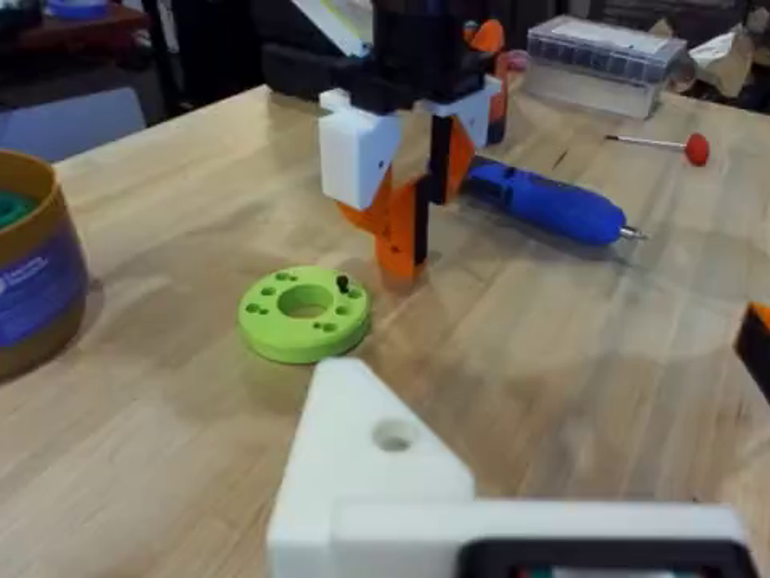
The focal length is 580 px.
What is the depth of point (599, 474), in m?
0.34
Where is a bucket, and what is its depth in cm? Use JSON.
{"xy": [23, 264], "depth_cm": 32.9}
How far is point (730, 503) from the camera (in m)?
0.33
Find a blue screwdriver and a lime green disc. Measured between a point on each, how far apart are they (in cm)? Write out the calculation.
Blue screwdriver: at (565, 209), depth ≈ 51.7 cm
Lime green disc: at (305, 307), depth ≈ 43.1 cm
Gap in the image plane ≈ 22.3 cm
Depth gap = 51.7 − 43.1 = 8.6 cm
Total distance = √(gap in the image plane² + depth gap²) = √(22.3² + 8.6²) = 23.9 cm
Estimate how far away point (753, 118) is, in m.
0.85
